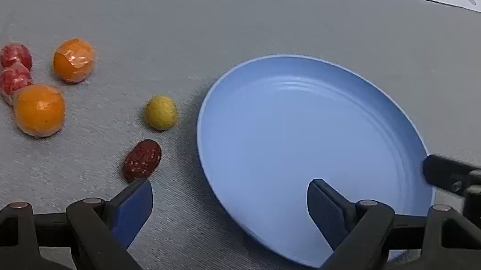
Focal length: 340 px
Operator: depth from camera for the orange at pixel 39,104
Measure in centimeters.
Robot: 21
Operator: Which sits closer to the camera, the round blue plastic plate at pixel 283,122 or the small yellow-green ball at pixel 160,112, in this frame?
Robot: small yellow-green ball
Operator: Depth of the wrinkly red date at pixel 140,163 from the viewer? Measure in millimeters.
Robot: 217
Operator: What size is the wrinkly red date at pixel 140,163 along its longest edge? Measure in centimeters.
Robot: 3
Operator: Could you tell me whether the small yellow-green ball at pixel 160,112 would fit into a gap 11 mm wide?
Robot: No
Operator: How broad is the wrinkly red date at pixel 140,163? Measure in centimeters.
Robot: 2
